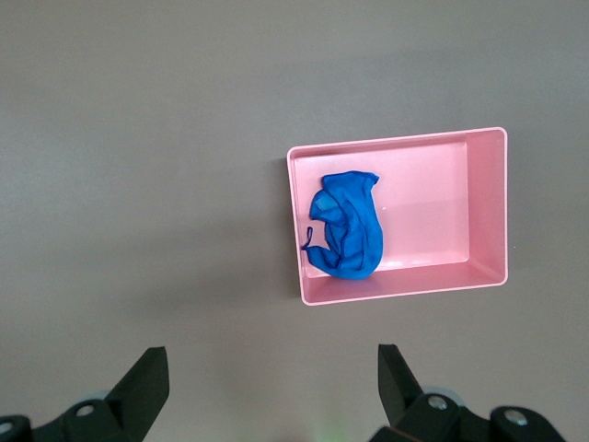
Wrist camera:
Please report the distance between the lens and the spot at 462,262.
The camera is 0.65 meters from the spot at 462,262.
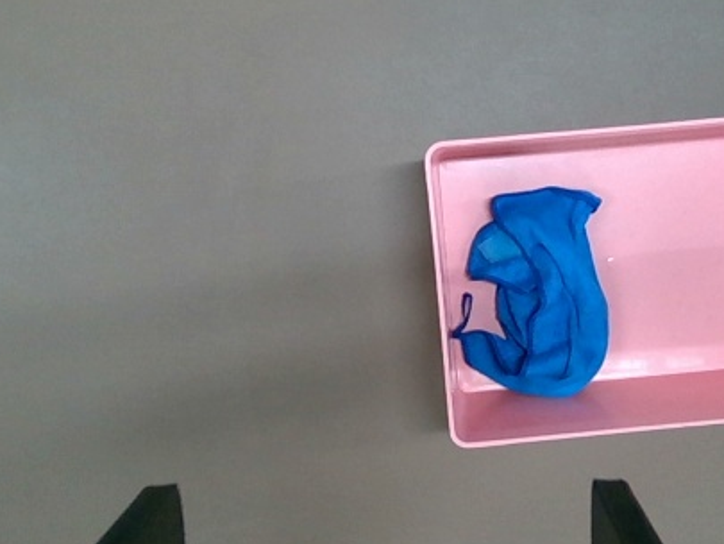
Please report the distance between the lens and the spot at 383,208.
The camera is 0.63 meters from the spot at 383,208.
